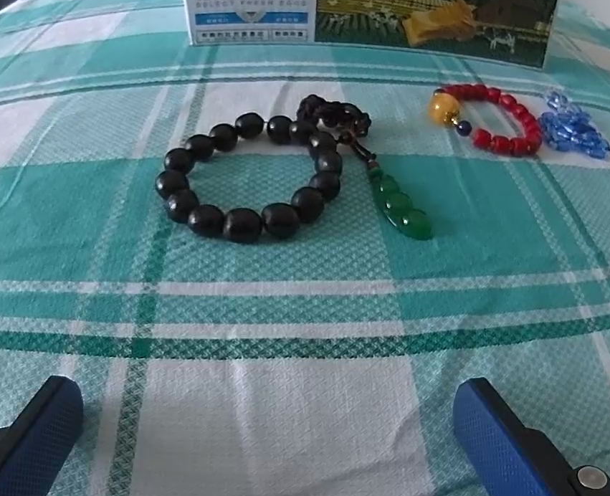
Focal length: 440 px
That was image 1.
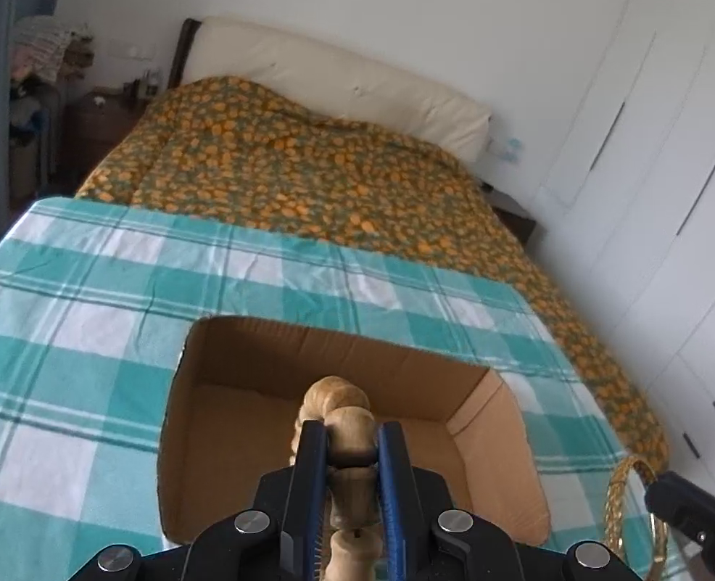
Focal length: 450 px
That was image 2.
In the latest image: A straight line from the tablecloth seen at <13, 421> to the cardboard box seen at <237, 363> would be 8.5 inches long.
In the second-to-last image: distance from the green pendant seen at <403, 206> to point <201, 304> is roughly 3.2 inches
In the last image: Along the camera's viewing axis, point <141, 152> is 57.9 inches out.
